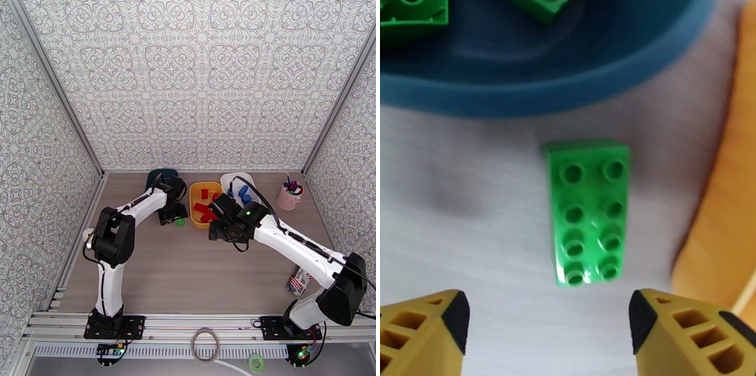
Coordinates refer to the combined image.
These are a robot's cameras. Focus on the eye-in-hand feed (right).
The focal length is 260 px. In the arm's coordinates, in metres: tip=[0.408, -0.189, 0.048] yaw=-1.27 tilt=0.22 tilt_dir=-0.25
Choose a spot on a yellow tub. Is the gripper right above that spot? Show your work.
Yellow tub: pixel (734, 204)
Spot straight below the gripper: (535, 255)
Offset right in the image ≈ 0.088 m
Offset up in the image ≈ 0.037 m
Image right, in the arm's axes = (cos(yaw), sin(yaw)) = (cos(-1.27), sin(-1.27)) = (0.296, -0.955)
Image up, in the arm's axes = (-sin(yaw), cos(yaw)) = (0.955, 0.296)
Move = offset right × image right + offset up × image up = 0.088 × (0.296, -0.955) + 0.037 × (0.955, 0.296) = (0.061, -0.073) m
Target = tip + move = (0.408, -0.189) + (0.061, -0.073) = (0.469, -0.262) m
Distance to move = √(0.061² + (-0.073)²) = 0.095 m
Lined up (within 0.02 m)? 0.095 ≥ 0.02, so no
